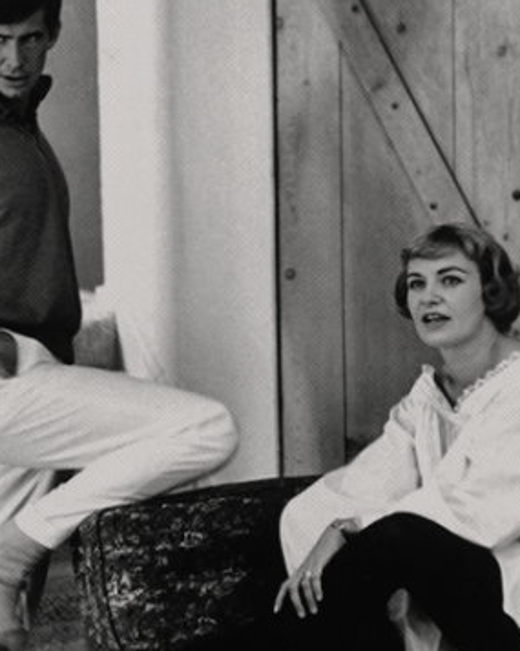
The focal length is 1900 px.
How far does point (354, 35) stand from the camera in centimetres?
435

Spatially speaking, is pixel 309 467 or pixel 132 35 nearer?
pixel 309 467

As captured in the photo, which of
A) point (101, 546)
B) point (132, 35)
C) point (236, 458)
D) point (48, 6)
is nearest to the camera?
point (101, 546)

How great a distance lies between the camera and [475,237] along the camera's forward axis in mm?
3506

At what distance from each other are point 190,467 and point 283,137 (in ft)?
3.43

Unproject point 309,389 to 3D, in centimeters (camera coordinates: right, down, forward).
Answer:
(12, 15, 450)

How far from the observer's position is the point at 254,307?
4.62 metres

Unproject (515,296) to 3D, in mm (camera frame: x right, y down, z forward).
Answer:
(466, -53, 3502)

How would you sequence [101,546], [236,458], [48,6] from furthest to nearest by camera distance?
[236,458]
[48,6]
[101,546]

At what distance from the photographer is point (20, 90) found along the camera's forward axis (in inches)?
153

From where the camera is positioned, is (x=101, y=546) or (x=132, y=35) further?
(x=132, y=35)

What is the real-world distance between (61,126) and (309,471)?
2135 millimetres

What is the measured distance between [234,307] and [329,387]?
424 millimetres

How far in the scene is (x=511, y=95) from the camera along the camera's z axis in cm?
429

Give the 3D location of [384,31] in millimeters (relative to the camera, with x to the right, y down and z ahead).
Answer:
(282, -668, 4345)

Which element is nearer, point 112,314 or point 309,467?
point 309,467

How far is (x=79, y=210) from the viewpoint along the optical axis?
6351 millimetres

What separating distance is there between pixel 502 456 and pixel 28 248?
44.8 inches

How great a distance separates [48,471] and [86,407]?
1.15 feet

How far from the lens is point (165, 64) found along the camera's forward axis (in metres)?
5.32

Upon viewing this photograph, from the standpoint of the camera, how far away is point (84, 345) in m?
6.08

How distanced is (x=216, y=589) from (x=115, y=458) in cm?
39

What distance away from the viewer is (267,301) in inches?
178
